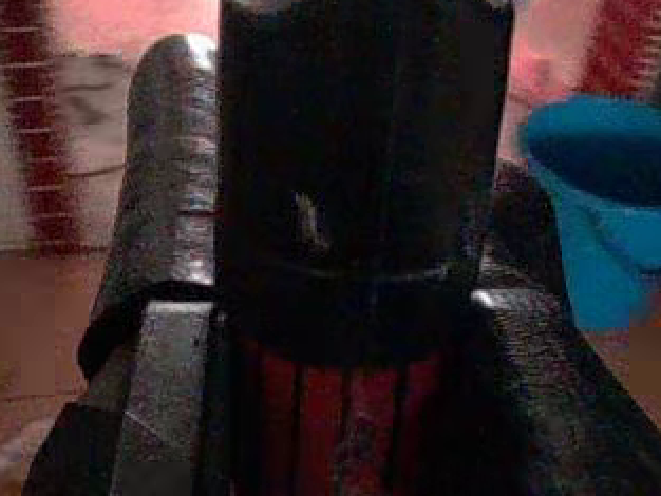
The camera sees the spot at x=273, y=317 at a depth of 7.3 centimetres.
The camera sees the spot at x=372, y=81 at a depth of 6.1 centimetres.
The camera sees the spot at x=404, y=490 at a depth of 8.3 centimetres.
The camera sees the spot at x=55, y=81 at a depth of 108.5 centimetres.
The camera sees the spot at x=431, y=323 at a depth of 7.2 centimetres.
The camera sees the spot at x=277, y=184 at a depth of 6.6 centimetres.
